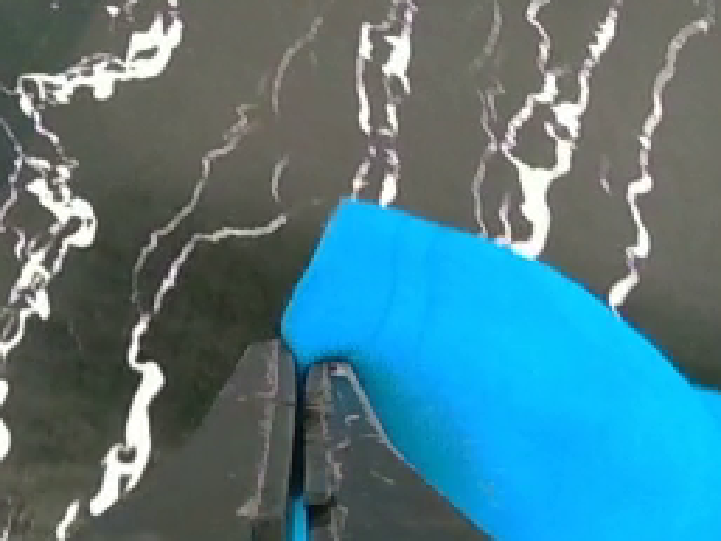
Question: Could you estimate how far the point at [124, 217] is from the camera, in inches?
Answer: 15.1 in

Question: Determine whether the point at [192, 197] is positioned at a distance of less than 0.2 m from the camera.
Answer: Nope

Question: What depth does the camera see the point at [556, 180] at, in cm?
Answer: 39.0 cm

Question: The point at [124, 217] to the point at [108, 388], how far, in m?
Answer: 0.061 m

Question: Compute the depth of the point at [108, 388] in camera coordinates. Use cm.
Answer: 36.5 cm

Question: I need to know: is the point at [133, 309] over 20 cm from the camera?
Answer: Yep

